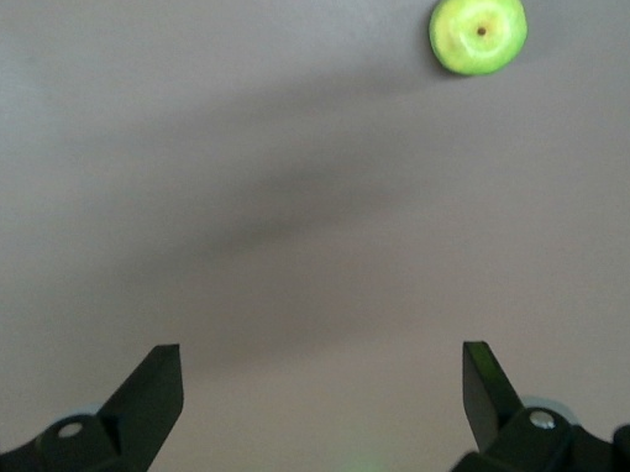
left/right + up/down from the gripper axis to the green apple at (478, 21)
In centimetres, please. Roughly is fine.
12 to the right and 16 up
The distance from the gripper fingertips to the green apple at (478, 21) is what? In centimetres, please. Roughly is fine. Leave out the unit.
32
